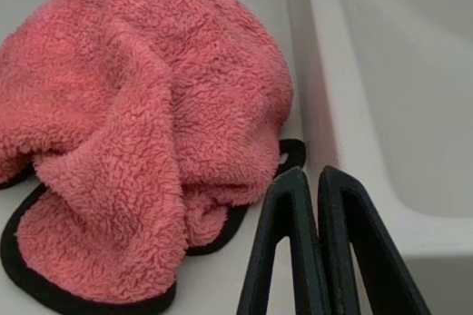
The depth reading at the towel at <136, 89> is 22 centimeters.
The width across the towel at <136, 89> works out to 15 centimeters.
